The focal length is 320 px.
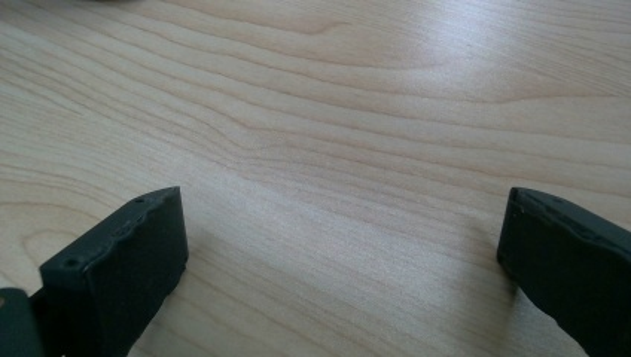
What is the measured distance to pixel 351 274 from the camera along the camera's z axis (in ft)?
0.31

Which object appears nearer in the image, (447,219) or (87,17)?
(447,219)

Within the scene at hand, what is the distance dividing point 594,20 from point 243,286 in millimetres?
184

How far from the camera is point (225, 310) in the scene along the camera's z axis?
9.0cm

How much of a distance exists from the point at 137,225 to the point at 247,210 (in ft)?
0.14

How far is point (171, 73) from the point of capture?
12.9 centimetres

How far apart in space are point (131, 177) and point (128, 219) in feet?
0.16

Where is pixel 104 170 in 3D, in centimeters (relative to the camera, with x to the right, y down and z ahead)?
(-7.1, -0.3, 10.9)

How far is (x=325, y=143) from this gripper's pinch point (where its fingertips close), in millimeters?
20

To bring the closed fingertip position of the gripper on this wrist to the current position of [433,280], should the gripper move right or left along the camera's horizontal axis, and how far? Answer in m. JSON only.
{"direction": "right", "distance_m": 0.026}

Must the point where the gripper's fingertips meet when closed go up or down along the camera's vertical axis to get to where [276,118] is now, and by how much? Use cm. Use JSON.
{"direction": "up", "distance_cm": 2.9}

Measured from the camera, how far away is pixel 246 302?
0.297 feet

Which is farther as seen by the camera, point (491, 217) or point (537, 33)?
point (537, 33)

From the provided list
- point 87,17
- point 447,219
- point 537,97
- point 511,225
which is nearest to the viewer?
point 511,225

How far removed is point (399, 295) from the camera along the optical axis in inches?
3.60

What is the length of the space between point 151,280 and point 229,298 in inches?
1.09

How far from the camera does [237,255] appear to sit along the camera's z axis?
9.7cm

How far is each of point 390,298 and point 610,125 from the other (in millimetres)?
105

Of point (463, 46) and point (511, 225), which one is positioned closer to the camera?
point (511, 225)

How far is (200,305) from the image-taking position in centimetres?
9.0

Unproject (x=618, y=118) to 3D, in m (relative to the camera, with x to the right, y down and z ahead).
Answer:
(0.112, -0.022, 0.119)

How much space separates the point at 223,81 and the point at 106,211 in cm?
6.3

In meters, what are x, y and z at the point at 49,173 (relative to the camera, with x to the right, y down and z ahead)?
(-0.090, -0.002, 0.109)

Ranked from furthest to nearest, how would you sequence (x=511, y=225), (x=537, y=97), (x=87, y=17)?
(x=87, y=17)
(x=537, y=97)
(x=511, y=225)

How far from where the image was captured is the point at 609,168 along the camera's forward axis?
4.31 inches

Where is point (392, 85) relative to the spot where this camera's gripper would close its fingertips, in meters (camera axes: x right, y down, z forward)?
(0.021, -0.043, 0.014)

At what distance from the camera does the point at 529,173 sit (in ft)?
0.36
